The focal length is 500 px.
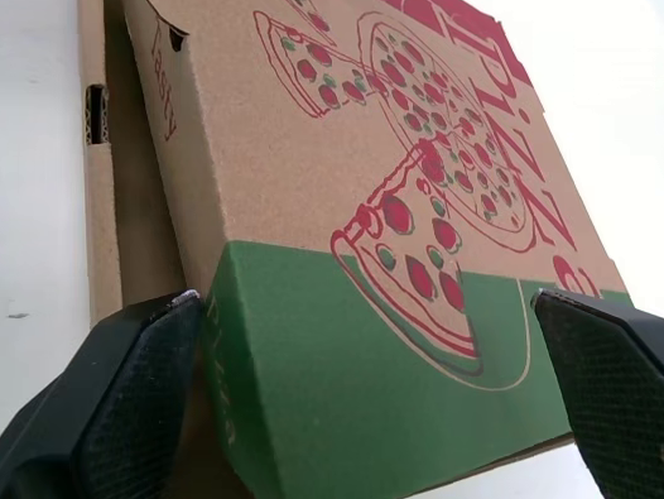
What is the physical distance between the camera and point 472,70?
0.234 meters

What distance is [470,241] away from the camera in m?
0.150

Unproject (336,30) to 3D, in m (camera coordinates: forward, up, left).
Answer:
(0.164, 0.072, -0.001)

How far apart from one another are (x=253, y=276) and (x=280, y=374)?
0.019m

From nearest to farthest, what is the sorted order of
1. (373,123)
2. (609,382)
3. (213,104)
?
1. (609,382)
2. (213,104)
3. (373,123)

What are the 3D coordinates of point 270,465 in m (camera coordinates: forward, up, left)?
(0.076, -0.034, 0.010)

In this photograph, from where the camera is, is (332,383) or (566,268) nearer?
(332,383)

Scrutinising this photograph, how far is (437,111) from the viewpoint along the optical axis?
18.4 cm

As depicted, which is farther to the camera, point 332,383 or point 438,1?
point 438,1

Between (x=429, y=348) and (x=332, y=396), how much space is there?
32mm

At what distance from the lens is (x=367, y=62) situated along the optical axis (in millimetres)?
167

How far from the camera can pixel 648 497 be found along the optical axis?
0.227 feet

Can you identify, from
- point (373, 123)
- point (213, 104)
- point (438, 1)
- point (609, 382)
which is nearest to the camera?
point (609, 382)

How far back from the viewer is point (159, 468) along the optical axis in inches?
3.15

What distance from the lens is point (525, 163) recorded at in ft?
0.719

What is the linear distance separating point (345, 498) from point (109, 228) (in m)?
0.083

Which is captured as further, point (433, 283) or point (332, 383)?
point (433, 283)

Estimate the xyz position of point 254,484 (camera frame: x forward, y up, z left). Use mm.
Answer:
(81, -39, 13)

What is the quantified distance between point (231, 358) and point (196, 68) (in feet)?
0.202

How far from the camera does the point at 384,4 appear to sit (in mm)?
202

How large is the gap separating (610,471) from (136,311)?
81mm

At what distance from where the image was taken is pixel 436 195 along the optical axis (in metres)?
0.151

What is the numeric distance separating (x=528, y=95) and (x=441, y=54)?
0.270 ft
